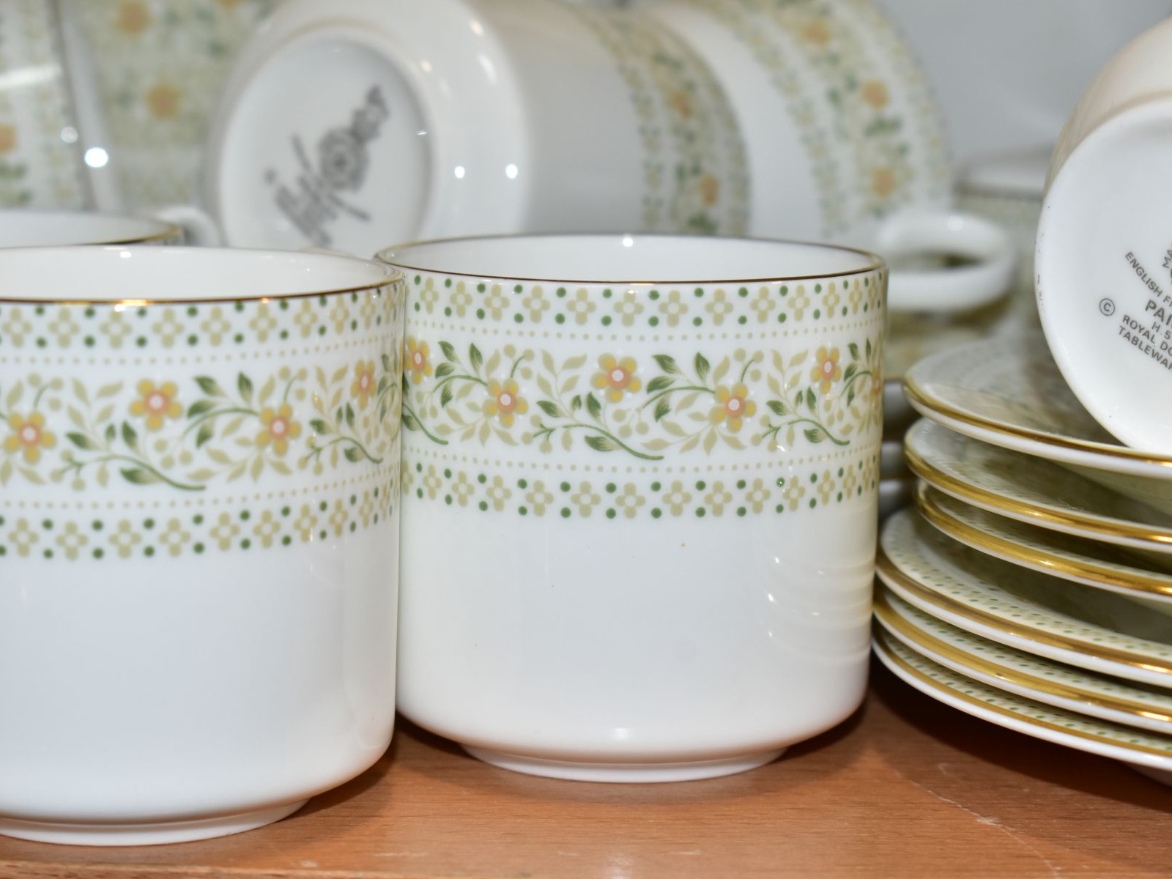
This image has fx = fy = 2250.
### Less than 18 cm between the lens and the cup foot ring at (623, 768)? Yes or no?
no

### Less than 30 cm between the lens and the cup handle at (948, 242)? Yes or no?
no

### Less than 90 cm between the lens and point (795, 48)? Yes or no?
yes

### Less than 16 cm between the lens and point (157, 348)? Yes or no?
no

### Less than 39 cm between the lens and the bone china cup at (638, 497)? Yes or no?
yes

